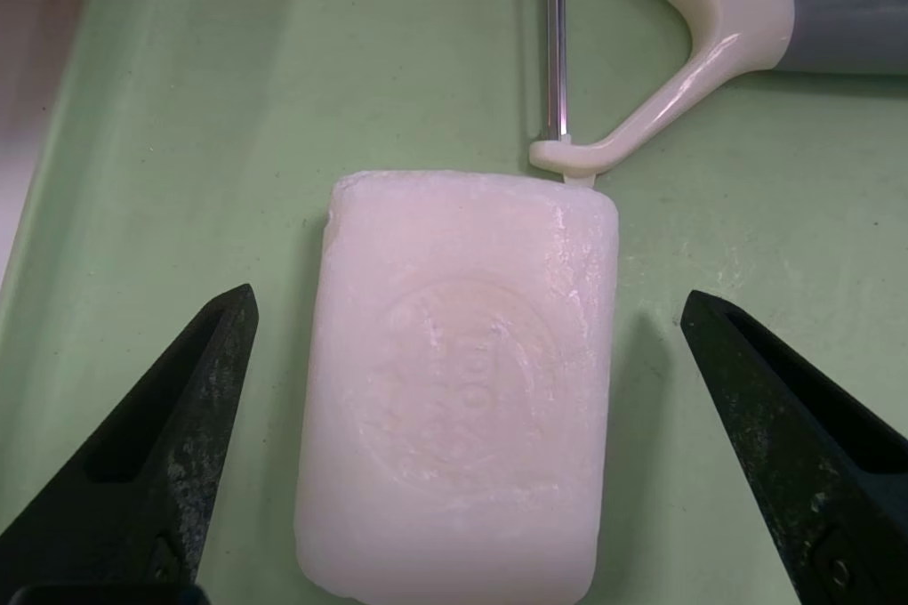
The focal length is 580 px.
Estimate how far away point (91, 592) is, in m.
0.060
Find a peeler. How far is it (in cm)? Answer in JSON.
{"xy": [662, 98], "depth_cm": 13.2}
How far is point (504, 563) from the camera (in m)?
0.108
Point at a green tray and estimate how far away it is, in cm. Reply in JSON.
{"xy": [172, 178], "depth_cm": 14.0}
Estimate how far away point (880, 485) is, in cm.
7.2
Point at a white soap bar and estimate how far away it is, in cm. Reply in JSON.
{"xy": [458, 391], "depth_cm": 10.9}
